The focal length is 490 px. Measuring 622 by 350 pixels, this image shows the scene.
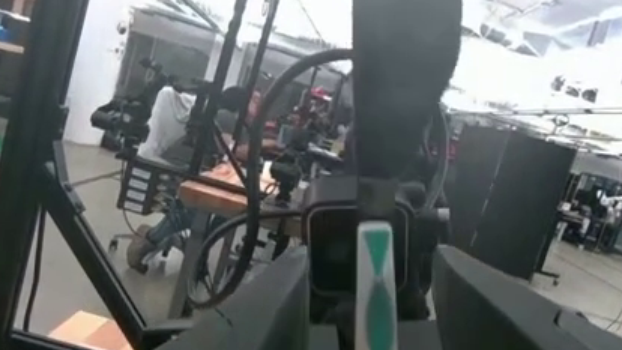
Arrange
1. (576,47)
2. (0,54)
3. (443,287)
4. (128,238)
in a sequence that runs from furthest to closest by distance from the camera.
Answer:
(576,47), (0,54), (128,238), (443,287)

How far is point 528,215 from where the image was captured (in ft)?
17.452

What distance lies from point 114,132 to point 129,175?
20.1 cm

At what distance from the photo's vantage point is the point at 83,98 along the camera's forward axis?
15.621ft

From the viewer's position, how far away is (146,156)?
192.4 cm

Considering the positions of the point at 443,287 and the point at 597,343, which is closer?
the point at 597,343

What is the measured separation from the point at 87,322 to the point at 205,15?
4613 mm

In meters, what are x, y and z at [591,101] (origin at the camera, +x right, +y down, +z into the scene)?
(3.015, -0.792, 5.117)

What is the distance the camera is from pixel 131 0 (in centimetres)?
478.4

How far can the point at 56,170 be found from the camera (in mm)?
496

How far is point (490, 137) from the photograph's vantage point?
5.457m

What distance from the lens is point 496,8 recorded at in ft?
16.956

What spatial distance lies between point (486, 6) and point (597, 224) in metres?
2.663

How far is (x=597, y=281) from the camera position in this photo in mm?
4923

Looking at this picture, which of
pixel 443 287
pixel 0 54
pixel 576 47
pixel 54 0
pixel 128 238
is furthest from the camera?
pixel 576 47

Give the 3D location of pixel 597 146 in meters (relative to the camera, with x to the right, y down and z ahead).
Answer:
(3.133, -0.313, 5.192)

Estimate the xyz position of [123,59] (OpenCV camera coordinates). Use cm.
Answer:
(-180.3, -111.7, 484.7)

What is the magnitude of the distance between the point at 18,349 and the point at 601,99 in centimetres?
575.6

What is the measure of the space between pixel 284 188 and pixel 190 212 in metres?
0.407

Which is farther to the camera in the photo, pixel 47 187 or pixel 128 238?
pixel 128 238

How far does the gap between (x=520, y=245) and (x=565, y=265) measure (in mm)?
537

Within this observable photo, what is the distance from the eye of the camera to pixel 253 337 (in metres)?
0.065

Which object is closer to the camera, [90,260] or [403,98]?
[403,98]
